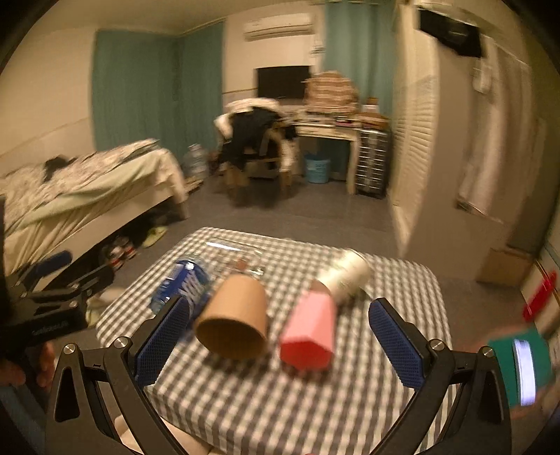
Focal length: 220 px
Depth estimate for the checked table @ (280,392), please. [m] About 0.203 metres
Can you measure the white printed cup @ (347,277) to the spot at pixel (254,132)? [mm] About 1360 millimetres
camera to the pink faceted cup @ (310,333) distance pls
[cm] About 20.9 centimetres
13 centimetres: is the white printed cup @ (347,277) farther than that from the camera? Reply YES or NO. YES
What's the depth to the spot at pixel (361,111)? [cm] About 196.2 centimetres
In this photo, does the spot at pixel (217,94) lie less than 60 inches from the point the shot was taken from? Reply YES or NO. NO
